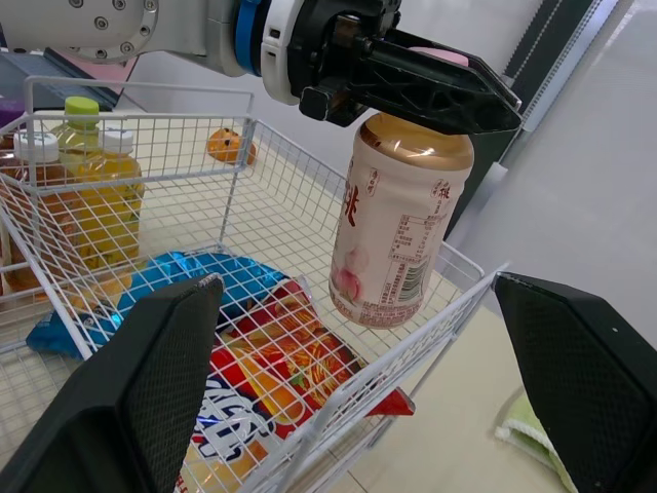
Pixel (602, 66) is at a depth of 57 cm.
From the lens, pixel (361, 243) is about 22 cm away.
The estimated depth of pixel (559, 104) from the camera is 62 cm.
